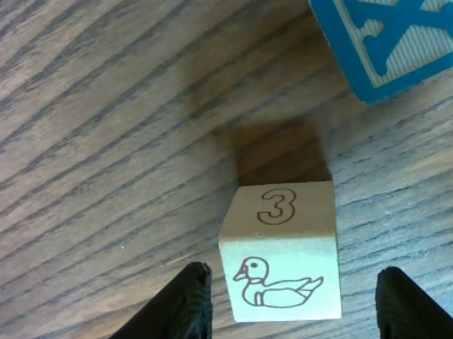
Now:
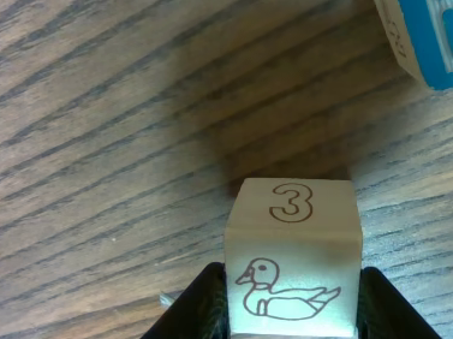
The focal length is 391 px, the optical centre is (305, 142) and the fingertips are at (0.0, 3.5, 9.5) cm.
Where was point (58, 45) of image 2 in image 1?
[56, 84]
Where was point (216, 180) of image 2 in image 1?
[205, 189]
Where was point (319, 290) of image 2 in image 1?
[304, 280]
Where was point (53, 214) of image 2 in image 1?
[68, 229]
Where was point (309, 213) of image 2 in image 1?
[291, 214]
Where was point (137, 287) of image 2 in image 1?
[148, 287]
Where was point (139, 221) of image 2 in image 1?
[143, 230]
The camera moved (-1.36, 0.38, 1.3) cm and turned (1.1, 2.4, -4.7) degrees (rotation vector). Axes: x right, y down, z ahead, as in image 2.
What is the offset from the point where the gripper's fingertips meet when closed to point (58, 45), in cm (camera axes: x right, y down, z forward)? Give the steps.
In image 1: (56, 84)
Lens distortion: small
Corrected for the turn = (56, 84) rotated by (-1.1, -2.4, 4.7) degrees = (39, 69)
Disparity in y = 69 - 45 = 24 px
Pixels from centre = 69 - 142 = -73 px
Depth = (focal length * move down - pixels from centre * move ahead) / disparity = (391 * 0.38 - (-73) * 1.3) / 24 = (148.58 - (-94.9)) / 24 = 243.48 / 24 = 10.1 cm
Right of the camera = (x - centre x) * depth / focal length = (58 - 305) * 10.1 / 391 = -6.4 cm
Down from the camera = (y - centre y) * depth / focal length = (45 - 142) * 10.1 / 391 = -2.5 cm
From the fingertips = (right, down, depth) - fingertips = (-6.4, -2.5, 10.1) - (0.0, 3.5, 9.5) = (-6.4, -6.0, 0.6) cm
Would closing now pinch that exact spot? no
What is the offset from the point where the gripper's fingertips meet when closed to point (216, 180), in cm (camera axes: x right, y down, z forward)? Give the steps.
In image 1: (205, 189)
Lens distortion: small
Corrected for the turn = (205, 189) rotated by (-1.1, -2.4, 4.7) degrees = (183, 188)
Disparity in x = 183 - 216 = -33 px
Pixels from centre = 183 - 305 = -122 px
Depth = (focal length * move right - pixels from centre * move ahead) / disparity = (391 * (-1.36) - (-122) * 1.3) / (-33) = (-531.76 - (-158.6)) / (-33) = -373.16 / (-33) = 11.3 cm
Right of the camera = (x - centre x) * depth / focal length = (216 - 305) * 11.3 / 391 = -2.6 cm
Down from the camera = (y - centre y) * depth / focal length = (180 - 142) * 11.3 / 391 = 1.1 cm
From the fingertips = (right, down, depth) - fingertips = (-2.6, 1.1, 11.3) - (0.0, 3.5, 9.5) = (-2.6, -2.4, 1.8) cm
Would closing now pinch that exact spot? no
